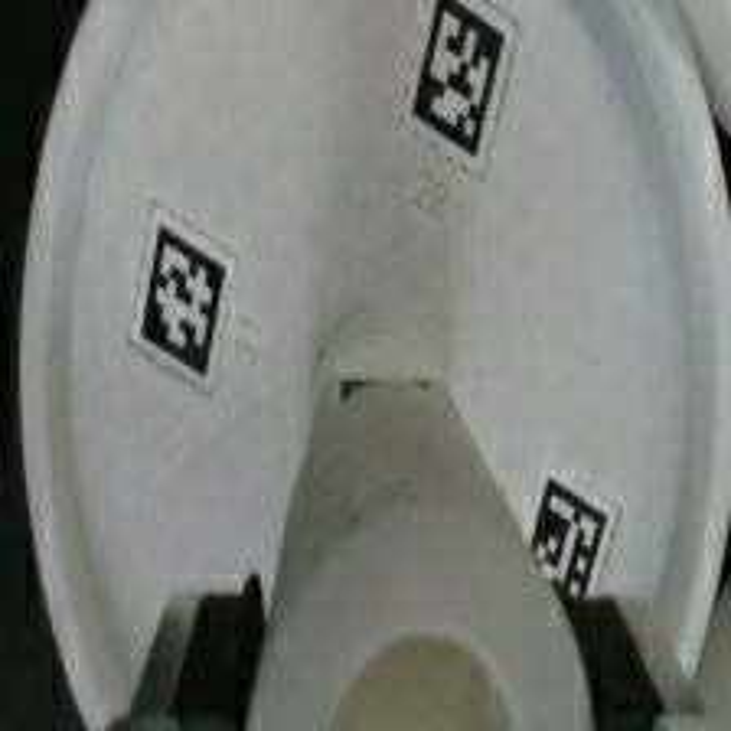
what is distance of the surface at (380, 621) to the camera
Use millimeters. Somewhere near 62 millimeters.
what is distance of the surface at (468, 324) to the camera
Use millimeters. Somewhere near 152 millimeters.
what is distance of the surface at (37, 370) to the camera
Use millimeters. Somewhere near 141 millimeters.
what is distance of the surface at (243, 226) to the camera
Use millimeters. Somewhere near 148 millimeters.
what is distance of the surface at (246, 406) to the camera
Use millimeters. Somewhere near 154 millimeters.
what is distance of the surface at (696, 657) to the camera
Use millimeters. Somewhere near 153 millimeters.
